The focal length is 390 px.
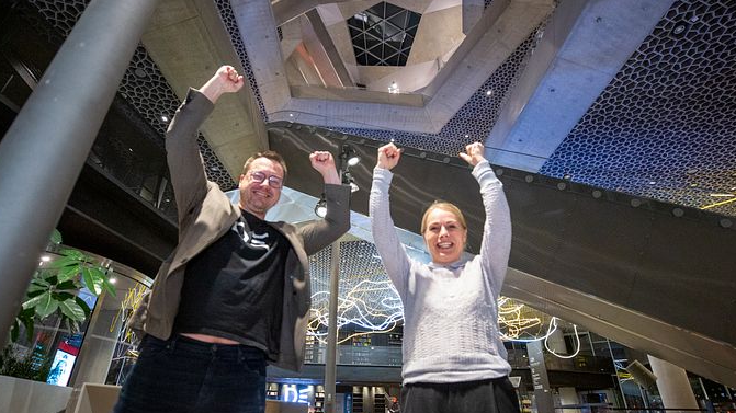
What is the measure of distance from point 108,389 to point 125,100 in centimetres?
508

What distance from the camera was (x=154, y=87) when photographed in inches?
243

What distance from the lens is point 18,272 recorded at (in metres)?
0.69

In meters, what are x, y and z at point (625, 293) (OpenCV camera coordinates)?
(2.61, 0.88, 4.04)

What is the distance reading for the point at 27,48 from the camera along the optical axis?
542 centimetres

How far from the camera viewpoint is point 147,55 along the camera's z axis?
5.60 metres

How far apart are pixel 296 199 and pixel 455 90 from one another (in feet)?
13.3

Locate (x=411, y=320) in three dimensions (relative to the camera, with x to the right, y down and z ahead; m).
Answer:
(0.17, 0.45, 1.55)

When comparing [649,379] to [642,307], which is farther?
[649,379]

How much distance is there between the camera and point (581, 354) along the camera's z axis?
2285cm

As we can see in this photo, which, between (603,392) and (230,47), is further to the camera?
(603,392)

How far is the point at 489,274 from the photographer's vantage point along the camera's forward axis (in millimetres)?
1567

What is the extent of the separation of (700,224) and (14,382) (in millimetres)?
5762

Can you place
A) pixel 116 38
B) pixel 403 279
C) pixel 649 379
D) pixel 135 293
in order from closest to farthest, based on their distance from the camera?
1. pixel 116 38
2. pixel 403 279
3. pixel 135 293
4. pixel 649 379

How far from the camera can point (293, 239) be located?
1.54 metres

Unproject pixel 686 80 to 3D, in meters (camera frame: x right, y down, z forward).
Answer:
(4.51, -1.79, 5.72)

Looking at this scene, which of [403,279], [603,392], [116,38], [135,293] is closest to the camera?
[116,38]

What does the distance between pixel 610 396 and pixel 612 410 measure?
24.2 m

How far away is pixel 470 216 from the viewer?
5.14 metres

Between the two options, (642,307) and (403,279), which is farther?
(642,307)

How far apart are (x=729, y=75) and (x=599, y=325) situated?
153 inches

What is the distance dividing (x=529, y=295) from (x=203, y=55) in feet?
18.6

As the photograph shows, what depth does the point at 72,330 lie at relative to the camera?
703 centimetres
